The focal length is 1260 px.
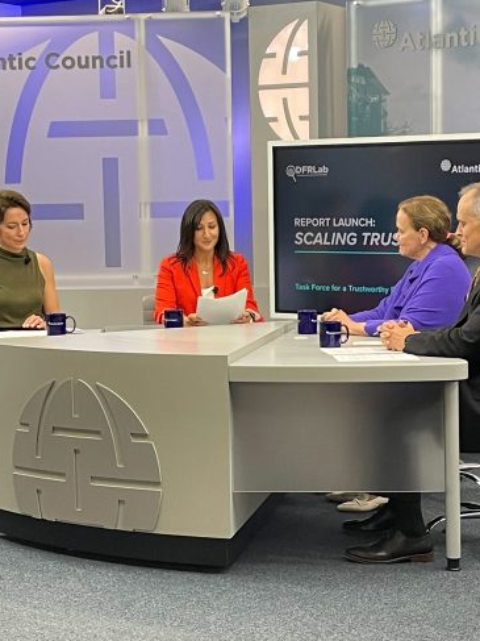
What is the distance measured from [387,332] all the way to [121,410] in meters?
1.06

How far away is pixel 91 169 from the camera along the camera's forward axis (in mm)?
8127

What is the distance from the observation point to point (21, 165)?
820 cm

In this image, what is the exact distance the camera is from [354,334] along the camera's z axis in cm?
547

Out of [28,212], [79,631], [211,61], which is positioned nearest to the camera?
[79,631]

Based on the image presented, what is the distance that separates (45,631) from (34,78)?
16.1 ft

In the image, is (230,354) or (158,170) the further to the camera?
(158,170)

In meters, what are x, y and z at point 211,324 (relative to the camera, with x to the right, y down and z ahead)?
(-0.13, 0.02, 5.83)

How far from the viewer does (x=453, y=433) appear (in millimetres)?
4434

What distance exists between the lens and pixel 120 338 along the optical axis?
5048mm

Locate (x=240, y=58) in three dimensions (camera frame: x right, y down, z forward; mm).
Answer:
(0, -2095, 10189)

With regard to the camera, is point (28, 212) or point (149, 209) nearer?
point (28, 212)

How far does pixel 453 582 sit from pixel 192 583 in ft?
3.02

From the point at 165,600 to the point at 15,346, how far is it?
1178 millimetres

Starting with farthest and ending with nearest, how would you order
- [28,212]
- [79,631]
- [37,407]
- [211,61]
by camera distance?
[211,61], [28,212], [37,407], [79,631]

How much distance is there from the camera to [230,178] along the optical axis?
800cm

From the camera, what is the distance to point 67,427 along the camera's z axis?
15.3ft

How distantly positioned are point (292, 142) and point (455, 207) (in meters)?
0.89

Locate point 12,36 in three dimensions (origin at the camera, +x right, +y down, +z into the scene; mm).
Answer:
(-1461, -1823, 8176)

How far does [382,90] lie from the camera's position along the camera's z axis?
7505 millimetres

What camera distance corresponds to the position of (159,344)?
15.8ft

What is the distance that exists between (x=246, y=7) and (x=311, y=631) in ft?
16.7

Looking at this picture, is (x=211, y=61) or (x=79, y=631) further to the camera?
(x=211, y=61)
